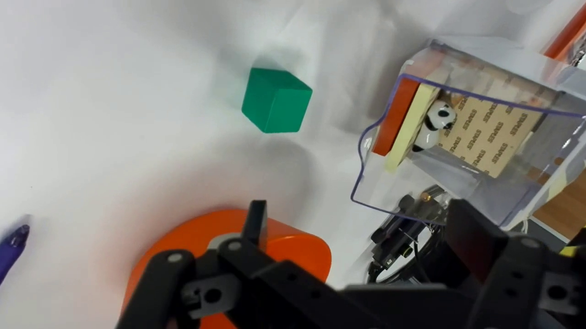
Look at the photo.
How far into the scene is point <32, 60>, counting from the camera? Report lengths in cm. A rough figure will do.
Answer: 14
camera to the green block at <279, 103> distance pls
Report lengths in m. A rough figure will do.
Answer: 0.19
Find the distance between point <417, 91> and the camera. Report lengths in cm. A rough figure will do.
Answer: 25
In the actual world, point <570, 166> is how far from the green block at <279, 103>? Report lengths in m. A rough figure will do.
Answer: 0.23
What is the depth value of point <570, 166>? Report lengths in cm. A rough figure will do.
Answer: 26
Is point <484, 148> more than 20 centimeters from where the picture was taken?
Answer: yes
